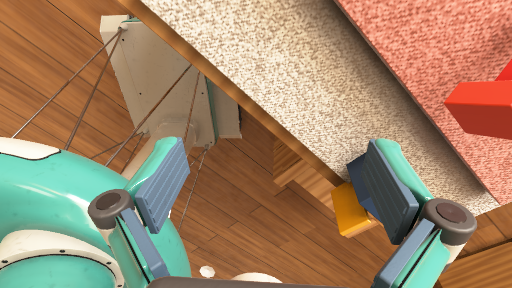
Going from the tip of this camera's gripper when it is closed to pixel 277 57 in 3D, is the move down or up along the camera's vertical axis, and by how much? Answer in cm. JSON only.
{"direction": "up", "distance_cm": 12.9}

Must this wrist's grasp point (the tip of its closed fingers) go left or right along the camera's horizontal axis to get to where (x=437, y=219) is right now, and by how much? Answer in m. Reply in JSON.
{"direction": "right", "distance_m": 0.050}

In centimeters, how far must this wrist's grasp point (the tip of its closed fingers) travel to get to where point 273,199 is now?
150.5

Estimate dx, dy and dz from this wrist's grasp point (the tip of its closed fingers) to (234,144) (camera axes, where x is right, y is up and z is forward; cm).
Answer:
(-12.8, 0.3, 124.0)

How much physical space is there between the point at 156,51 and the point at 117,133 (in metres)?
0.708

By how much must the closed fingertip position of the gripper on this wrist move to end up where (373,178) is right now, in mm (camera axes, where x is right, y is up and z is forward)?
(47, -10, -17)

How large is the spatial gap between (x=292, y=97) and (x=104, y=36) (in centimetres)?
91.7

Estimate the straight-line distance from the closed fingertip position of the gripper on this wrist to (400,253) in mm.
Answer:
76

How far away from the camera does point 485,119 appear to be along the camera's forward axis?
243mm

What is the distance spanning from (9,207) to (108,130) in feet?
4.064

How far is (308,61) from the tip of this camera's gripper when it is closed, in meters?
0.256

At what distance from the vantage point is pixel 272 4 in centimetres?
31.5

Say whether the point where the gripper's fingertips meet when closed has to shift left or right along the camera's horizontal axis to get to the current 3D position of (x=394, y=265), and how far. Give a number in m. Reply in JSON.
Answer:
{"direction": "right", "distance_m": 0.030}

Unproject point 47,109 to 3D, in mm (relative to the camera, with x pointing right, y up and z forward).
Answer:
(-1132, 187, 1349)

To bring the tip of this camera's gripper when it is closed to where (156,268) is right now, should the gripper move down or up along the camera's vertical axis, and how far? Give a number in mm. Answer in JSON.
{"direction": "down", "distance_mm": 31}

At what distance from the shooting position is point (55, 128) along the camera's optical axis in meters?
1.418

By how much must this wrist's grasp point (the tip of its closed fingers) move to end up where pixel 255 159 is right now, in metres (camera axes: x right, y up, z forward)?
(-0.012, -0.083, 1.288)

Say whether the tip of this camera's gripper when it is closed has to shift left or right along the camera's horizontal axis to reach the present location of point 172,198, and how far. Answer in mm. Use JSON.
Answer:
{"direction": "left", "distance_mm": 50}

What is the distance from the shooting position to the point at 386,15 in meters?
0.282

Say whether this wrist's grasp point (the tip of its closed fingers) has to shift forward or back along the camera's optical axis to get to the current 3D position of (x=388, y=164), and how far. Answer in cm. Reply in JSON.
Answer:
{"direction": "back", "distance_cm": 2.9}
